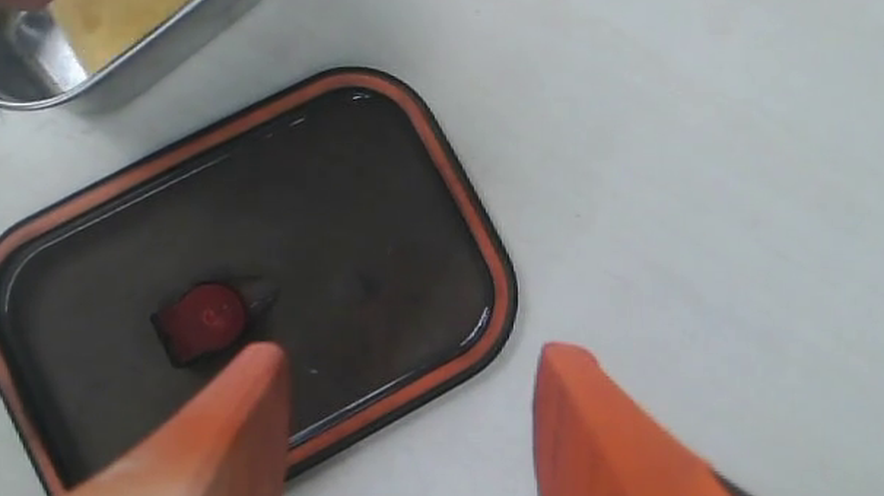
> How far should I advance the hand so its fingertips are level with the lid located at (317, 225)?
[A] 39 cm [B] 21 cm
[B] 21 cm
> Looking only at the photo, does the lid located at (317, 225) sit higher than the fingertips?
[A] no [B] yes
[B] yes
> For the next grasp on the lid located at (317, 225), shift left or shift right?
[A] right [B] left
[B] left
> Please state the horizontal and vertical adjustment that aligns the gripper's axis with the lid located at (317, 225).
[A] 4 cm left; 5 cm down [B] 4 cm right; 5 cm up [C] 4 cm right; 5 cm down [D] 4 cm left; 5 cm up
[A] 4 cm left; 5 cm down
